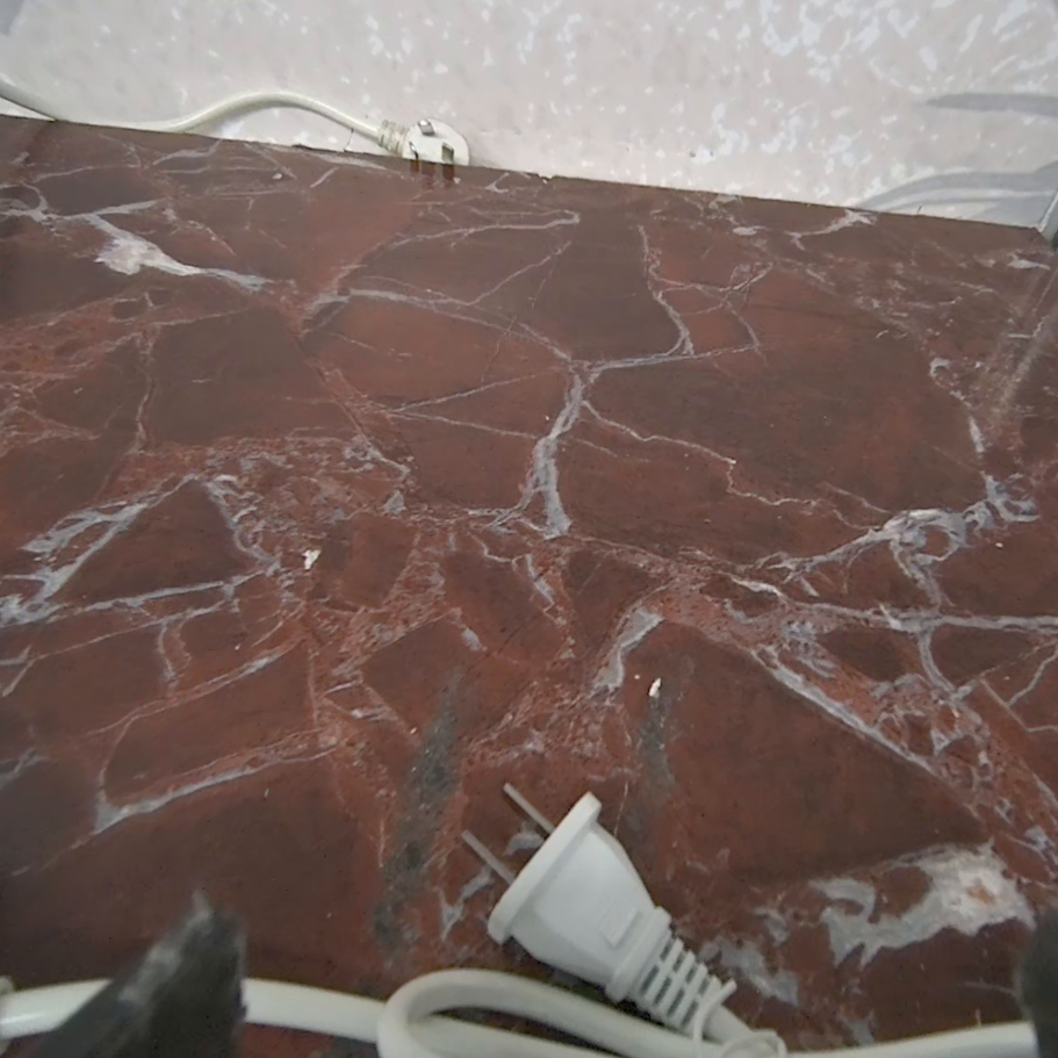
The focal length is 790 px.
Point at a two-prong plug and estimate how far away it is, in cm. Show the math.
Position in the image: (578, 909)
Opposite edges: (530, 952), (638, 876)
Apparent size = √((638 − 530)² + (952 − 876)²) = 132 px
Physical size ≈ 2.5 cm
Depth = focal length × physical size / apparent size = 790 × 2.5 / 132 = 15.0 cm
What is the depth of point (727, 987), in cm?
15.8
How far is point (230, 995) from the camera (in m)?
0.093
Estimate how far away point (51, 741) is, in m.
0.178
